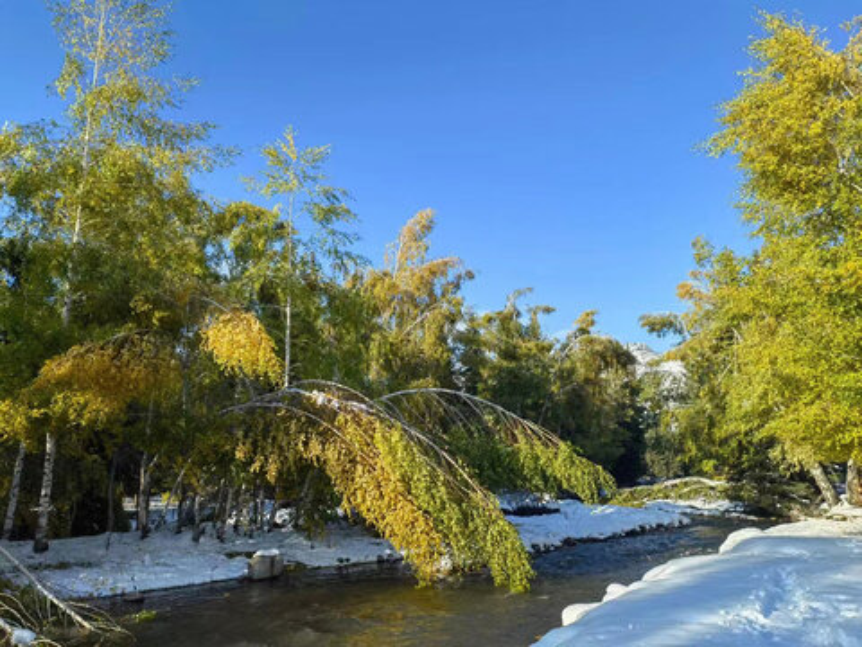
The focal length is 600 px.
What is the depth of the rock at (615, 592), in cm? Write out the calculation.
Edge pixels: (601, 600), (628, 586)
True size ~ 40.5 cm
Size in the image = sqrt((628 - 601)**2 + (600 - 586)**2) = 30 px
Depth = focal length * true size / size in the image = 600 * 40.5 / 30 = 810.0 cm
